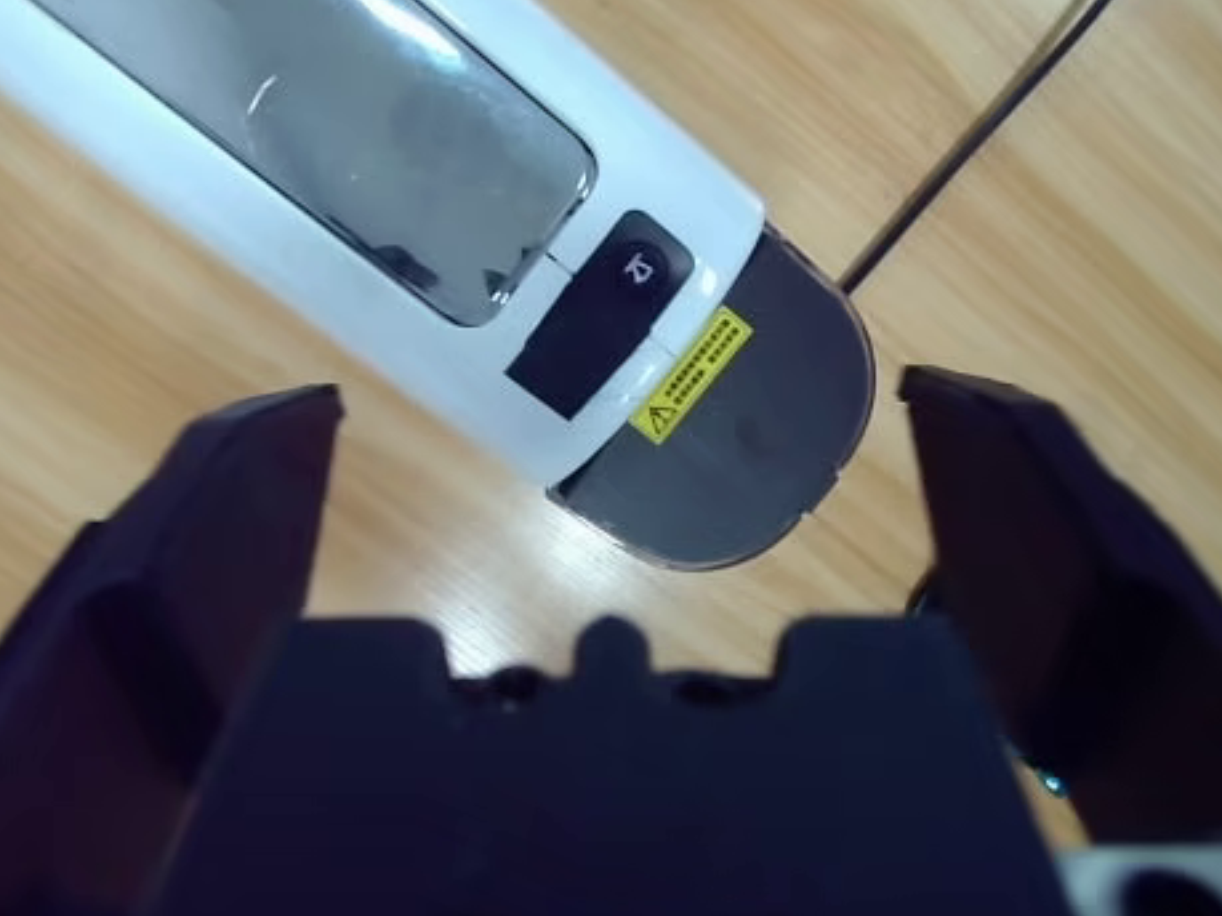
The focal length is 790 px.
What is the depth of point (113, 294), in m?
0.373
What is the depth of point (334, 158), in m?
0.171
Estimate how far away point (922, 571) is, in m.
0.438
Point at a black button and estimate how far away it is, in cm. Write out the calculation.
Pixel: (611, 312)
Endpoints: (535, 395), (668, 236)
Apparent size = √((668 − 535)² + (395 − 236)²) = 207 px
Physical size ≈ 4.8 cm
Distance from the camera = focal length × physical size / apparent size = 790 × 4.8 / 207 = 18.3 cm
